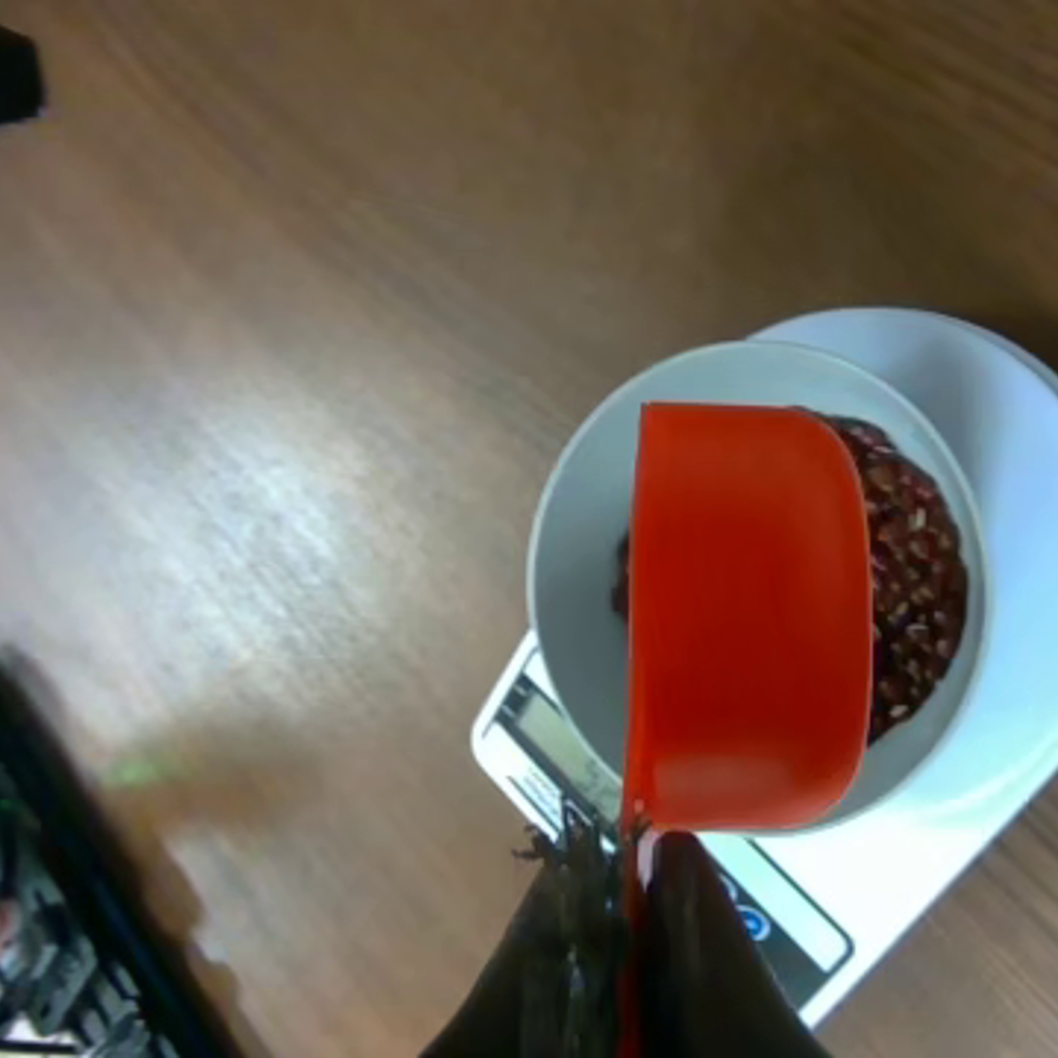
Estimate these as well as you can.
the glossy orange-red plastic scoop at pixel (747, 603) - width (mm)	27
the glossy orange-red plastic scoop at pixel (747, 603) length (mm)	50
